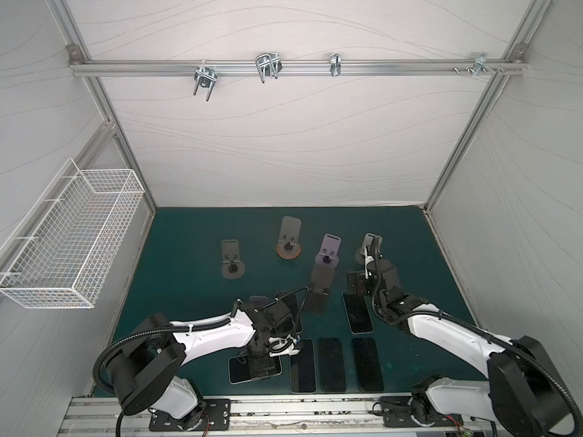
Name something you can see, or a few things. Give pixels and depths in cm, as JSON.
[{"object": "grey round stand", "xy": [232, 268], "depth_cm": 105.9}]
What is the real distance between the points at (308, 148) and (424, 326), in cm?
71.9
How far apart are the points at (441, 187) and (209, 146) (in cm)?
92.6
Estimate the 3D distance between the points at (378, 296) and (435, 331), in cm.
14.9
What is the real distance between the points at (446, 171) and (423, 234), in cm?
25.6
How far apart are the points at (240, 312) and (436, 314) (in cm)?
39.3
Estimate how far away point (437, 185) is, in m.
1.19
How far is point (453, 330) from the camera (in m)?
0.53
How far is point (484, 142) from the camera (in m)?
0.97
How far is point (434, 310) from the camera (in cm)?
58.0
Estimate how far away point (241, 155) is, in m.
1.08
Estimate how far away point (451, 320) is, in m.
0.56
